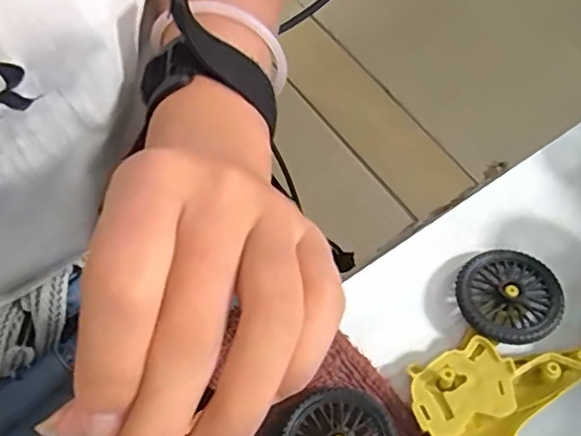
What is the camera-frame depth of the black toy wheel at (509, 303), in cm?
22.0
